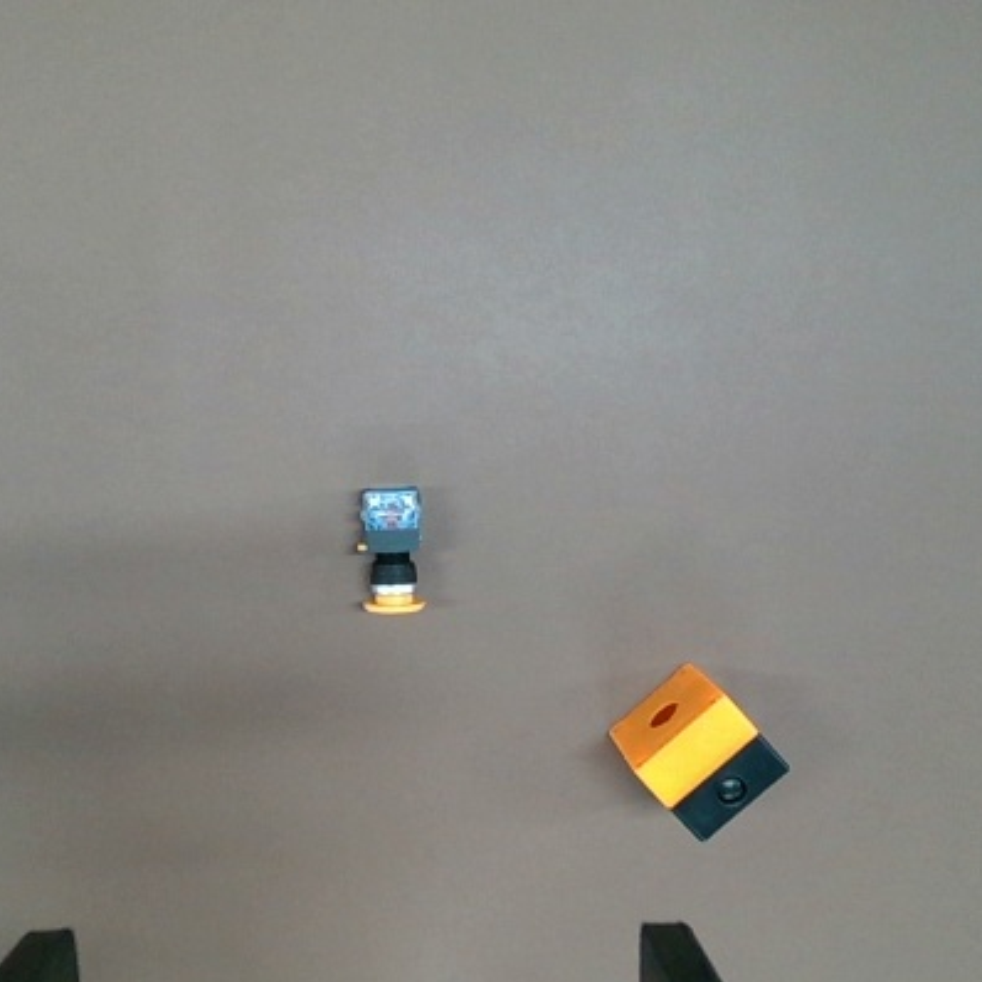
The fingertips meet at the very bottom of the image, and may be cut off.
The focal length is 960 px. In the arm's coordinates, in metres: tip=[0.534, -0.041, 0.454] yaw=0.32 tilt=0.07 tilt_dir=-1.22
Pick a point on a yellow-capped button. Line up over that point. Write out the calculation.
Yellow-capped button: pixel (398, 546)
Spot straight below the gripper: (396, 565)
Gap right in the image ≈ 0.001 m
Gap up in the image ≈ 0.012 m
Image right, in the arm's axes = (cos(yaw), sin(yaw)) = (cos(0.32), sin(0.32)) = (0.949, 0.315)
Image up, in the arm's axes = (-sin(yaw), cos(yaw)) = (-0.315, 0.949)
Move = gap right × image right + gap up × image up = 0.001 × (0.949, 0.315) + 0.012 × (-0.315, 0.949) = (-0.003, 0.012) m
New position = tip + move = (0.534, -0.041) + (-0.003, 0.012) = (0.531, -0.029) m
Length of the move = √((-0.003)² + 0.012²) = 0.012 m
Lined up before moving (within 0.02 m)? 0.012 < 0.02, so yes
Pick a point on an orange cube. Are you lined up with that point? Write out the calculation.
Orange cube: pixel (694, 748)
Spot straight below the gripper: (396, 565)
Gap right in the image ≈ 0.175 m
Gap up in the image ≈ -0.105 m
Image right, in the arm's axes = (cos(yaw), sin(yaw)) = (cos(0.32), sin(0.32)) = (0.949, 0.315)
Image up, in the arm's axes = (-sin(yaw), cos(yaw)) = (-0.315, 0.949)
Move = gap right × image right + gap up × image up = 0.175 × (0.949, 0.315) + (-0.105) × (-0.315, 0.949) = (0.199, -0.045) m
New position = tip + move = (0.534, -0.041) + (0.199, -0.045) = (0.733, -0.086) m
Length of the move = √(0.199² + (-0.045)²) = 0.204 m
Lined up (within 0.02 m)? 0.204 ≥ 0.02, so no
